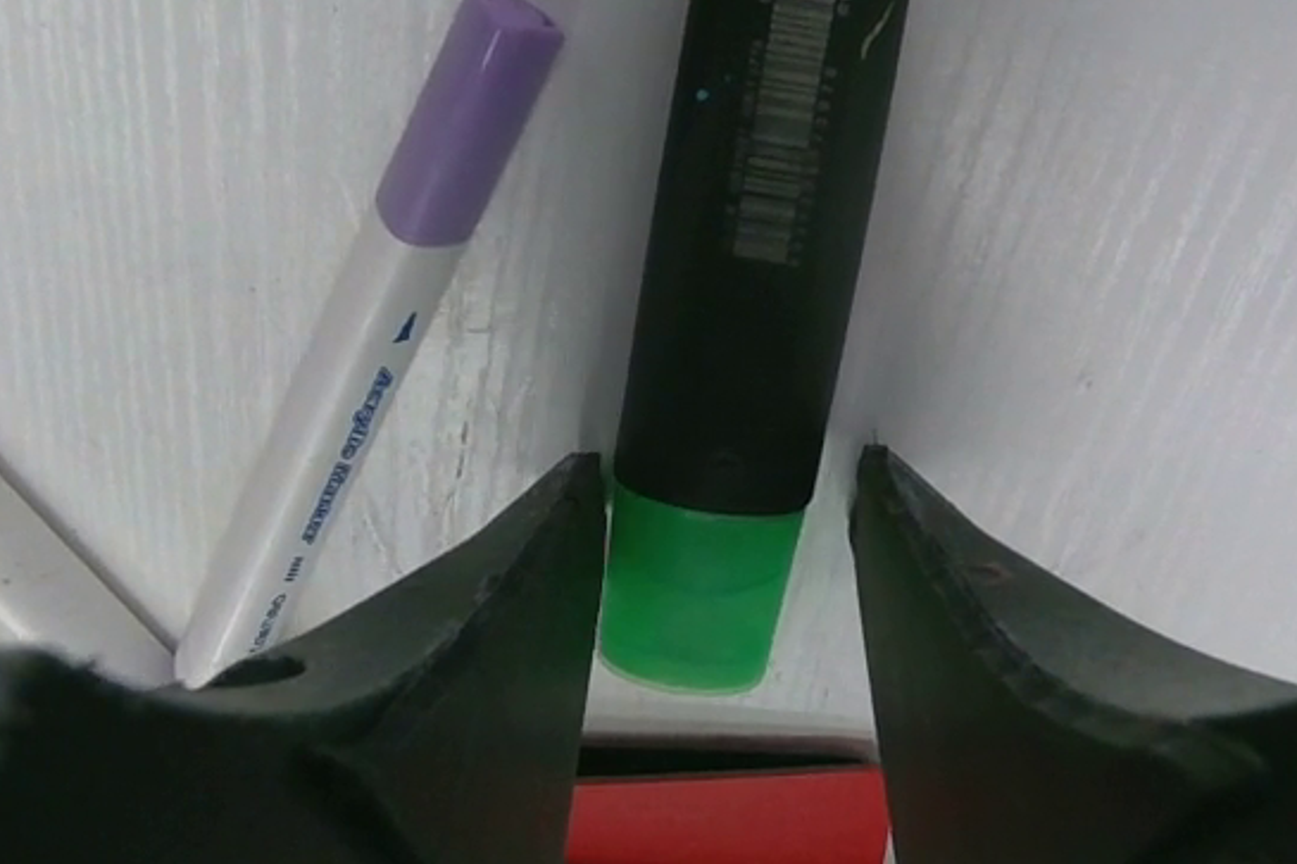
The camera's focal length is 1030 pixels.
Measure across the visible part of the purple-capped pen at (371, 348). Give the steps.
Physical span ≈ 1.3 cm
Edge pixels: (318, 324), (409, 365)
Apparent span = sqrt((409 - 318)^2 + (365 - 324)^2) = 100 px
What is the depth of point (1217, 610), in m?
0.161
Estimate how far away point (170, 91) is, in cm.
12.6
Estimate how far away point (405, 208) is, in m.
0.125
